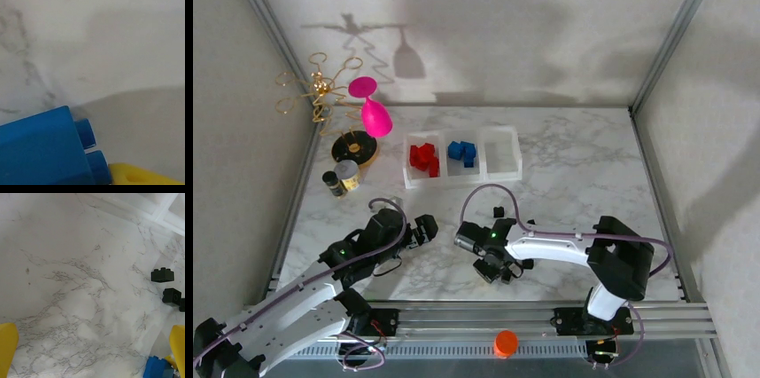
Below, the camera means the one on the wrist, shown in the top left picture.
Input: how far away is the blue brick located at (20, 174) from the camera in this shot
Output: 8.1 centimetres
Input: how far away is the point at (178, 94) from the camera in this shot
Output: 12.1 centimetres
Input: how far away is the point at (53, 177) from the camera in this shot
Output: 7.9 centimetres
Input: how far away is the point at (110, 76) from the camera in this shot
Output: 11.1 centimetres
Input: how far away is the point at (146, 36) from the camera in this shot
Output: 10.8 centimetres
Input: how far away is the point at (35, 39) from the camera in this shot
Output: 9.9 centimetres
